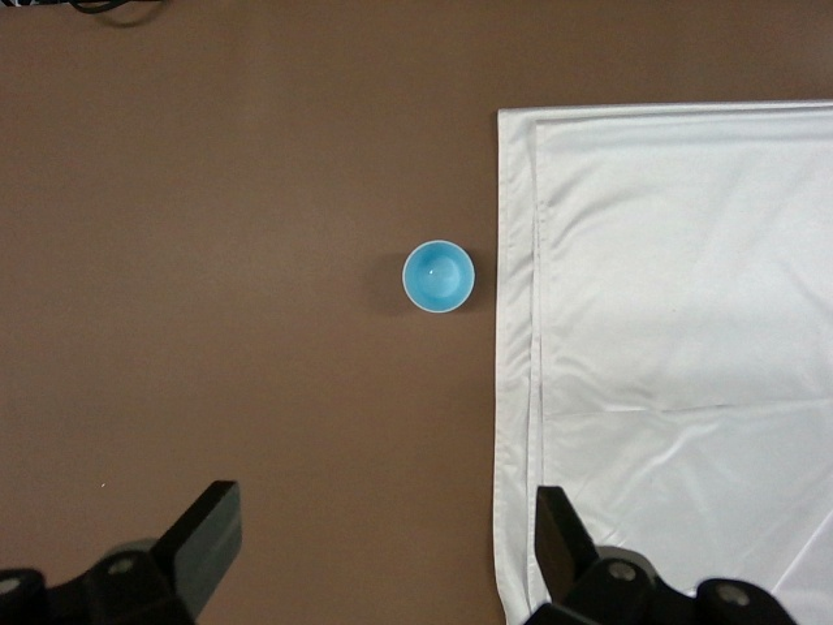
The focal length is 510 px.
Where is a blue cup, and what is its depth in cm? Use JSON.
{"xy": [437, 272], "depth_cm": 61.5}
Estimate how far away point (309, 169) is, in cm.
61.9
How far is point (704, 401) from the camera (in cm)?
61.4
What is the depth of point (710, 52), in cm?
58.6
